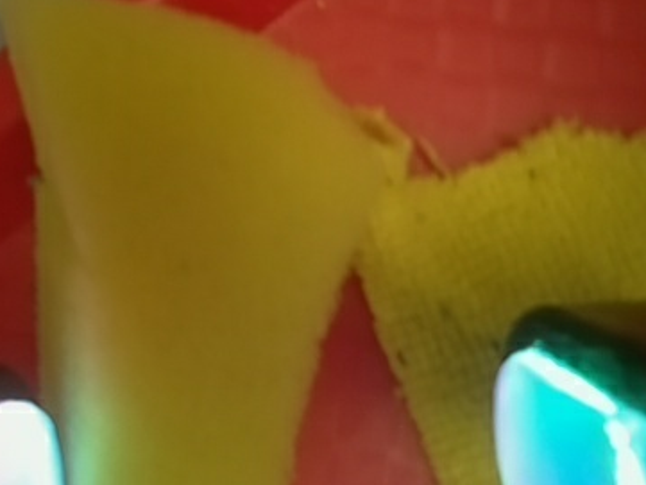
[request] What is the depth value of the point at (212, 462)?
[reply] About 6.2 cm
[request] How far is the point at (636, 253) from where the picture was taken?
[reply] About 8.6 cm
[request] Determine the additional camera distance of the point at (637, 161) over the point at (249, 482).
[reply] About 2.2 cm
